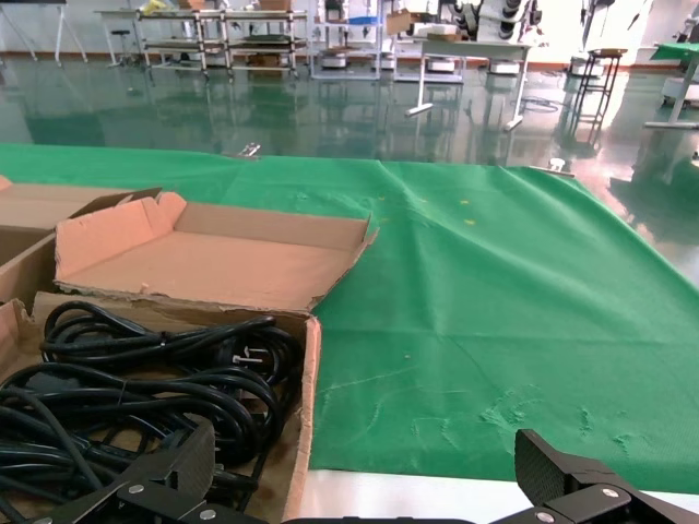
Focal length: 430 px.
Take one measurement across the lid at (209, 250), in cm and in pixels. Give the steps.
Actual span ≈ 26.6 cm
Edge pixels: (57, 237), (354, 264)
Span in the image = √((354 - 57)² + (264 - 237)²) = 298 px
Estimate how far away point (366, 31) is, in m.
4.270
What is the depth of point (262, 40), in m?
4.317
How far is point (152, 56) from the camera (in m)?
4.849
